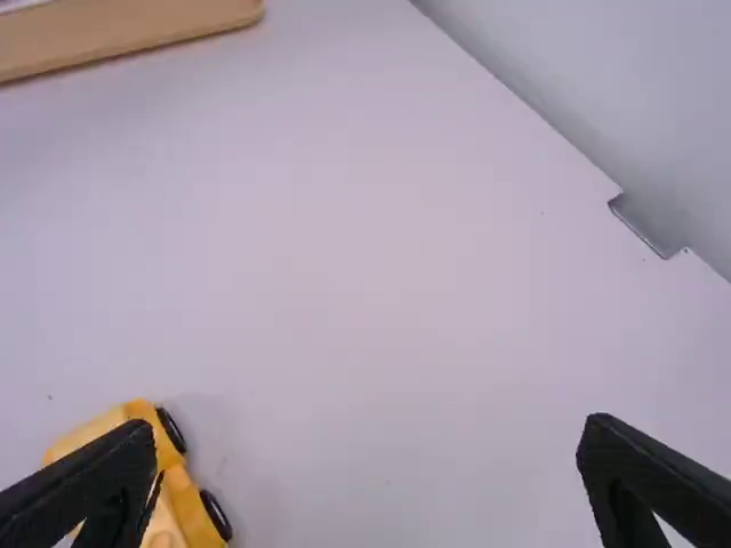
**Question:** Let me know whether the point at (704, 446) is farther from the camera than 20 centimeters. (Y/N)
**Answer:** Y.

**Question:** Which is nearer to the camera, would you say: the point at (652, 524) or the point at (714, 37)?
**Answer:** Should be the point at (652, 524).

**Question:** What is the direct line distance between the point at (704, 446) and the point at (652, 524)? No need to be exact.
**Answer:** 26 centimeters or so.

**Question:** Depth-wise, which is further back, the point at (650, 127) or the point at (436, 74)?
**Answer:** The point at (436, 74) lies farther out.

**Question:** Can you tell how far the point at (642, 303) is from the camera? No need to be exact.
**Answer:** Roughly 33 centimeters.

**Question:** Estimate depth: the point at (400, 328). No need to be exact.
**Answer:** I'd estimate 29 centimeters.

